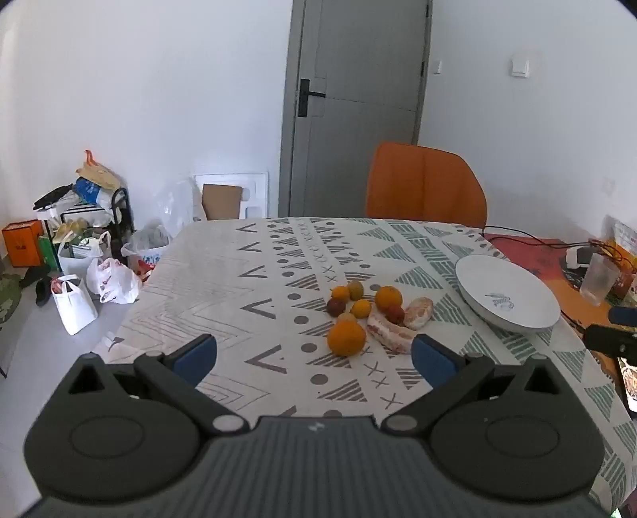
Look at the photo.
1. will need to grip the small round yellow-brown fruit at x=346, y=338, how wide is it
4.3 centimetres.
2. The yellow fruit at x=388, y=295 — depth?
38.7 centimetres.
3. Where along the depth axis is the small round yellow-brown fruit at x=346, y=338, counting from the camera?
31.1 centimetres.
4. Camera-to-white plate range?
44.7 centimetres.
